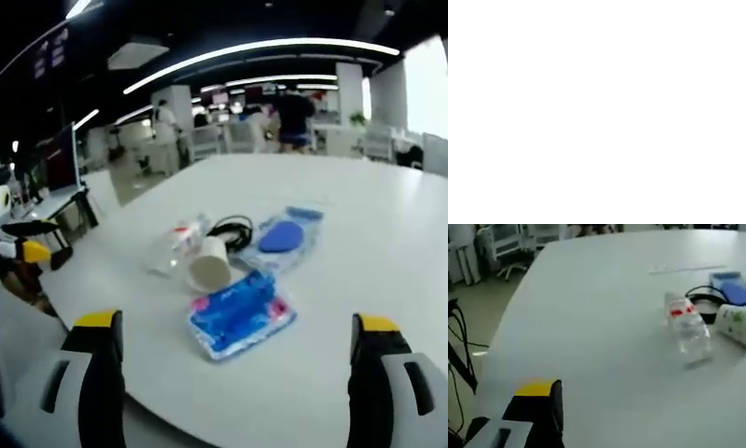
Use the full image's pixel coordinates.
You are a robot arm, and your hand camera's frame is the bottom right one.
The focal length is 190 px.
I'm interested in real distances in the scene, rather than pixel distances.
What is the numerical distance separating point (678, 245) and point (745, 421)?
0.794 m

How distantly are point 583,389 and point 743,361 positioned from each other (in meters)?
0.271

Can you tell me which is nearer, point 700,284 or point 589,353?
point 589,353

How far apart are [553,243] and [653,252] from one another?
61.0cm

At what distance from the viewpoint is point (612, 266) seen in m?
0.634

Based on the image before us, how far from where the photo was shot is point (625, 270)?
59.8 cm

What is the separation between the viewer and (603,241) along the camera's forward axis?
89.5 cm

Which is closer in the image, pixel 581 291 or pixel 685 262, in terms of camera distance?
pixel 581 291

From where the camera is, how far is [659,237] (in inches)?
34.25

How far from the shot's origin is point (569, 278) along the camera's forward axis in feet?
1.997

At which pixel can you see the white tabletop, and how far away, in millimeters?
(629, 377), 301 millimeters

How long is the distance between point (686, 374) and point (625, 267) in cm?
44.3

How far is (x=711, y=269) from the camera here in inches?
20.88

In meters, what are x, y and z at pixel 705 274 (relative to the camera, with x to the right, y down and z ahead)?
(0.333, -0.189, 0.510)

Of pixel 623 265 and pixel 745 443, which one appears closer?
pixel 745 443

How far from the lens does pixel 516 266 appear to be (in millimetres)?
2719

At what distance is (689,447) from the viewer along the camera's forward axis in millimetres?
197

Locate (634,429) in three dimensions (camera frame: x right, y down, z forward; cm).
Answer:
(3.9, 12.4, 23.6)
